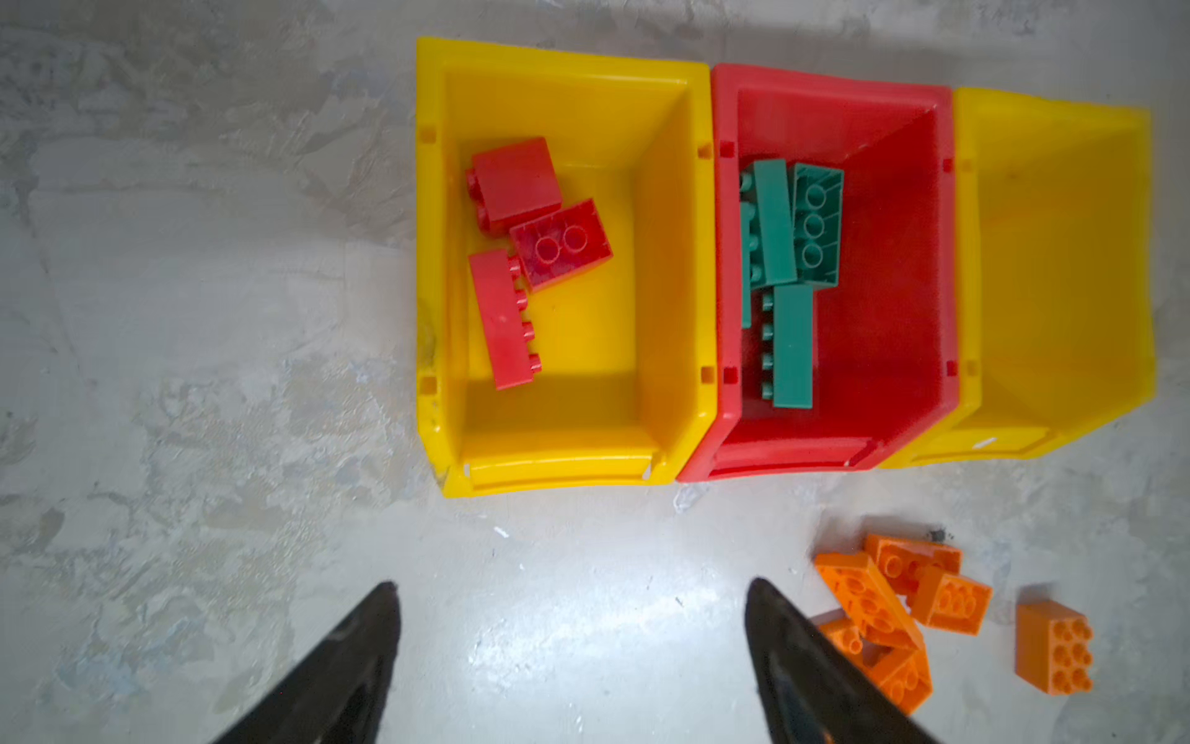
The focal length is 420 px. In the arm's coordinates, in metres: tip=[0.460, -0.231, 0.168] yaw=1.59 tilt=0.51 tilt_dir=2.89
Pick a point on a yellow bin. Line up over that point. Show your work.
Yellow bin: pixel (560, 473)
Going straight down, the gripper lands at: (532, 475)
Error right in the image ≈ 0.014 m
Error up in the image ≈ 0.000 m
Image right, in the arm's axes = (cos(yaw), sin(yaw)) = (cos(1.59), sin(1.59)) = (-0.019, 1.000)
Image up, in the arm's axes = (-sin(yaw), cos(yaw)) = (-1.000, -0.019)
Move = error right * image right + error up * image up = 0.014 * (-0.019, 1.000) + 0.000 * (-1.000, -0.019) = (0.000, 0.014) m
Target = tip + move = (0.460, -0.231) + (0.000, 0.014) = (0.460, -0.217) m
Distance to move = sqrt(0.000^2 + 0.014^2) = 0.014 m
Lined up before moving (within 0.02 m)? 0.014 < 0.02, so yes
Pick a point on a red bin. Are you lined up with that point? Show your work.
Red bin: pixel (772, 461)
Going straight down, the gripper lands at: (532, 475)
Error right in the image ≈ 0.132 m
Error up in the image ≈ 0.001 m
Image right, in the arm's axes = (cos(yaw), sin(yaw)) = (cos(1.59), sin(1.59)) = (-0.019, 1.000)
Image up, in the arm's axes = (-sin(yaw), cos(yaw)) = (-1.000, -0.019)
Move = error right * image right + error up * image up = 0.132 * (-0.019, 1.000) + 0.001 * (-1.000, -0.019) = (-0.004, 0.132) m
Target = tip + move = (0.460, -0.231) + (-0.004, 0.132) = (0.456, -0.099) m
Distance to move = sqrt((-0.004)^2 + 0.132^2) = 0.132 m
Lined up (within 0.02 m)? 0.132 >= 0.02, so no
